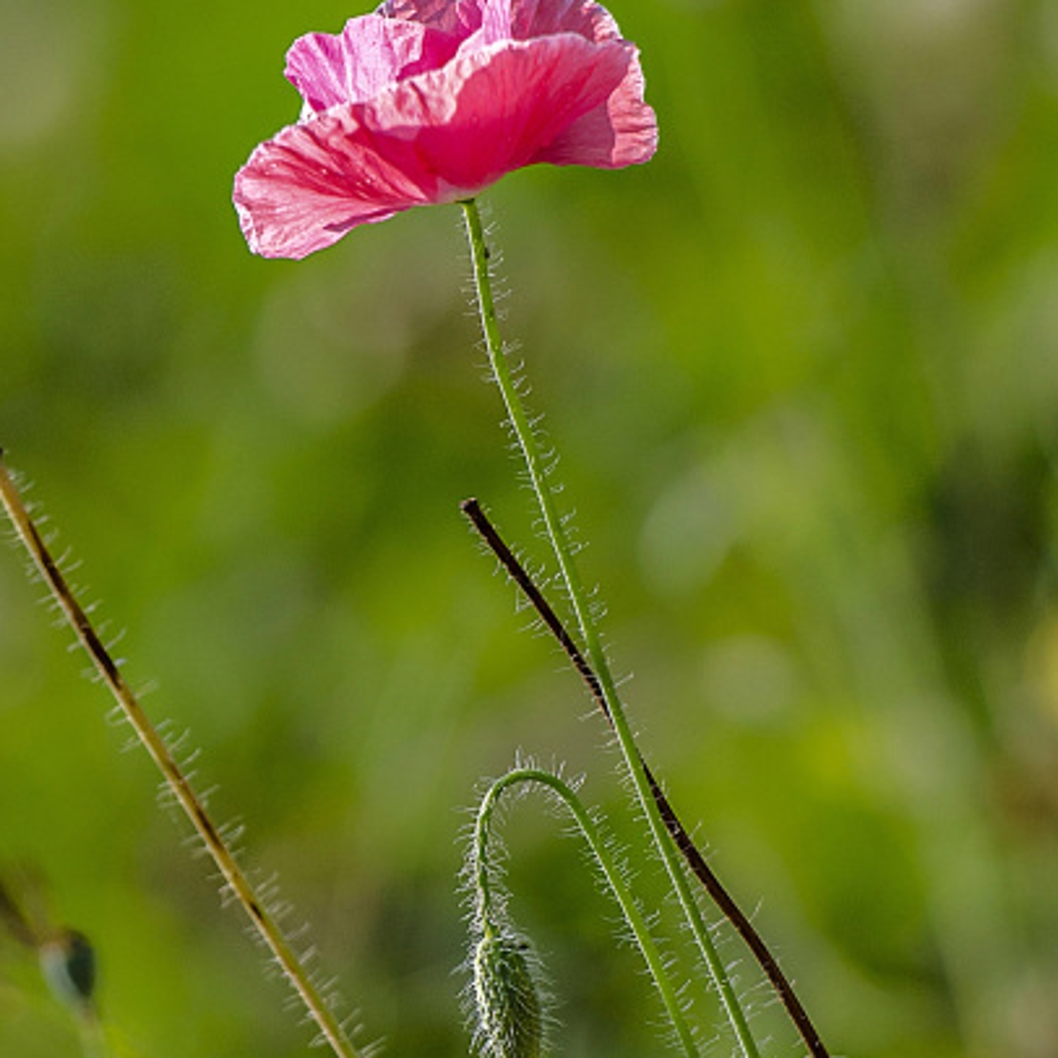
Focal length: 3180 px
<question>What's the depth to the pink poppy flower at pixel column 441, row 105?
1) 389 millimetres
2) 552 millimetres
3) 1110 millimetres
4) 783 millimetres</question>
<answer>1</answer>
